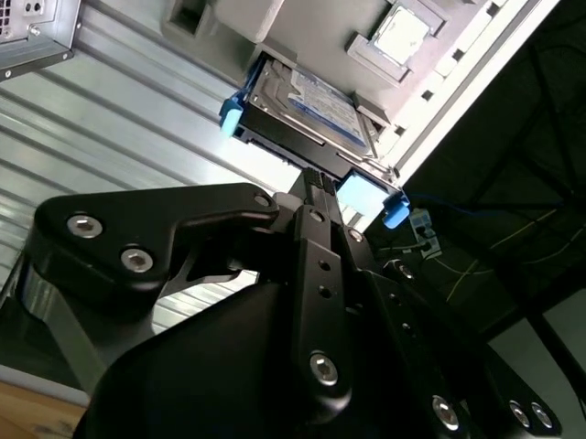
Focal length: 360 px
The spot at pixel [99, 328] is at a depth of 6.7 cm.
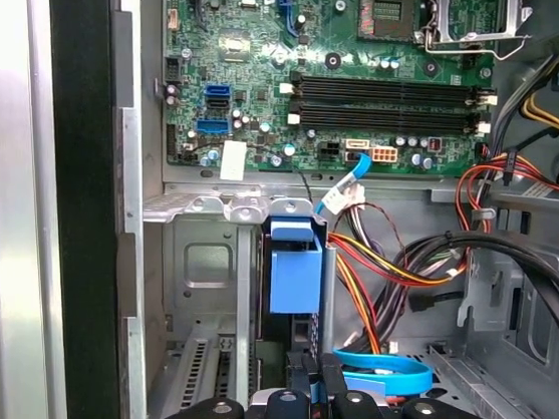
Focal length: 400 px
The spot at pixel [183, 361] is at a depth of 27.4 cm.
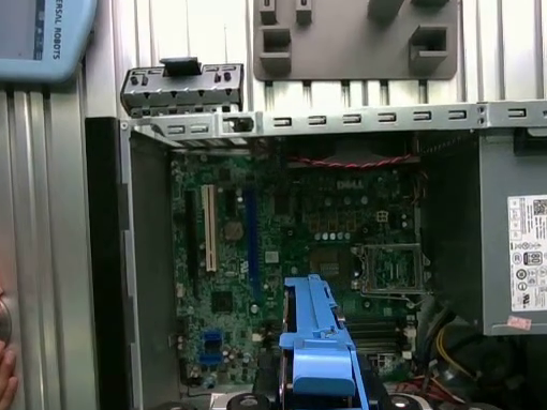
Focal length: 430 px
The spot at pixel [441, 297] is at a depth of 36.7 cm.
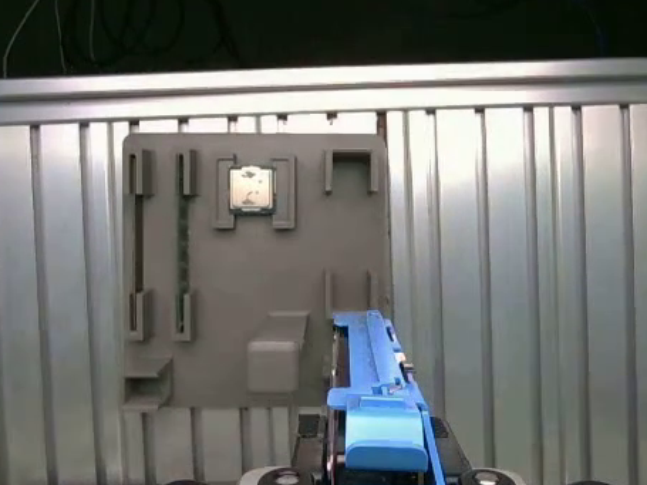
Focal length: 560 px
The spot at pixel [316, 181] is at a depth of 44.6 cm.
